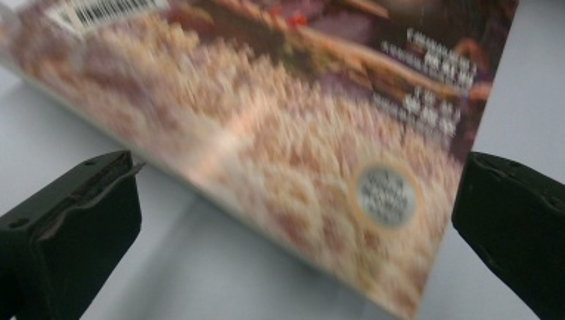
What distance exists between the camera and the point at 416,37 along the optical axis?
0.162 m

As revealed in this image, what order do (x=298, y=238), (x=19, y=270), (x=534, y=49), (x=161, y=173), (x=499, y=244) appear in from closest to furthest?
1. (x=19, y=270)
2. (x=499, y=244)
3. (x=298, y=238)
4. (x=161, y=173)
5. (x=534, y=49)

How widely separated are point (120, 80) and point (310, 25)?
88 millimetres

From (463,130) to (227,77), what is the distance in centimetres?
10.4

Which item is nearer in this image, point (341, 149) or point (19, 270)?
point (19, 270)

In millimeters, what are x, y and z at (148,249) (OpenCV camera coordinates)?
(-50, 34, 118)

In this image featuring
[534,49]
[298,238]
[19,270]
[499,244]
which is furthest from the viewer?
[534,49]

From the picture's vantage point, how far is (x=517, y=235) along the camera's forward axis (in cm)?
6.9

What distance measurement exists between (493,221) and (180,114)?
0.103m

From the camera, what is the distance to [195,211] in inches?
5.02

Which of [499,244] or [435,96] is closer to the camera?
[499,244]

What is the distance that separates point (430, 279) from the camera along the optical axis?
0.133 metres

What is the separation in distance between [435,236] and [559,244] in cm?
5.8

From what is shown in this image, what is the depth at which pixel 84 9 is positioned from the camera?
0.433 ft

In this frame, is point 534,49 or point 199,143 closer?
point 199,143

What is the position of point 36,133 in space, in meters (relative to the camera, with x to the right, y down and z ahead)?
(-0.103, -0.011, 0.130)

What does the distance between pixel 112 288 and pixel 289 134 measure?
85mm

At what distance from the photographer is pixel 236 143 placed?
11.9cm

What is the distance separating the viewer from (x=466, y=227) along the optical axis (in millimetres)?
82

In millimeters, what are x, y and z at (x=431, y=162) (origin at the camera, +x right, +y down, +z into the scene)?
(60, 1, 130)

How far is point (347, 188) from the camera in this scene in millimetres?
120

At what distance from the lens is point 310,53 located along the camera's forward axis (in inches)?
5.70

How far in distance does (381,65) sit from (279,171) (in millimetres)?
74
